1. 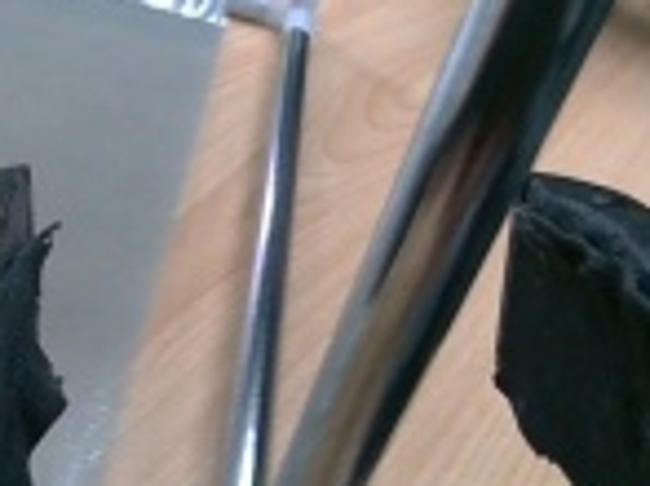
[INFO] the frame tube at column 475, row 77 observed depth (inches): 3.7
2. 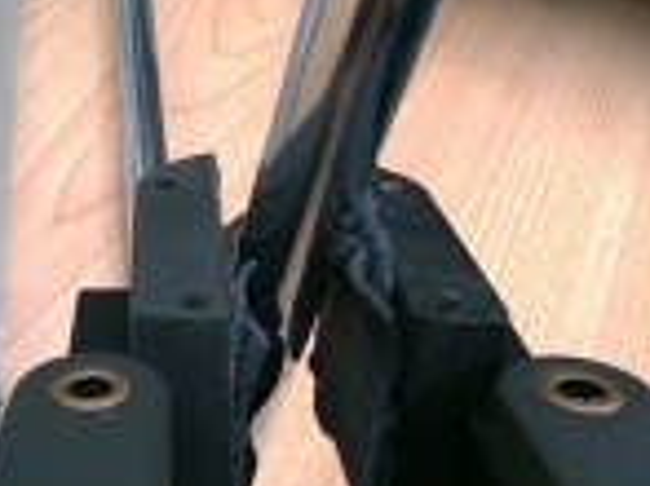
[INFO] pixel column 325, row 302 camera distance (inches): 3.9
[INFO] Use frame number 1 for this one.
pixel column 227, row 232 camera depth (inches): 9.7
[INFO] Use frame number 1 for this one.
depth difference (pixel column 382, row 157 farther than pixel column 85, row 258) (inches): 3.1
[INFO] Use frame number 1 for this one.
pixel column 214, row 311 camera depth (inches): 8.6
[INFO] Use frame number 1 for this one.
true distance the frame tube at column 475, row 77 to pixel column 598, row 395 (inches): 1.2
